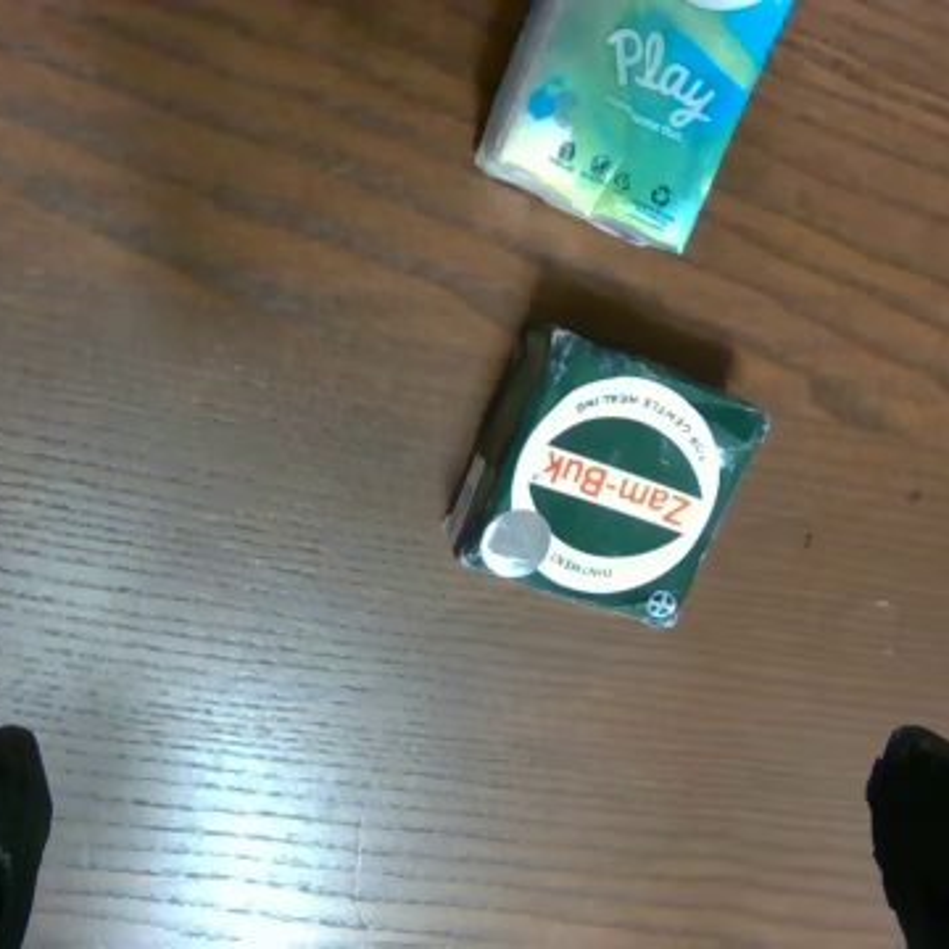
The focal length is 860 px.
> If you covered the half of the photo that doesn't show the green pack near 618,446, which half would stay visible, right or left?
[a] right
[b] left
a
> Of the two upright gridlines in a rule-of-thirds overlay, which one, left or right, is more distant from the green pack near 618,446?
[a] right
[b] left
b
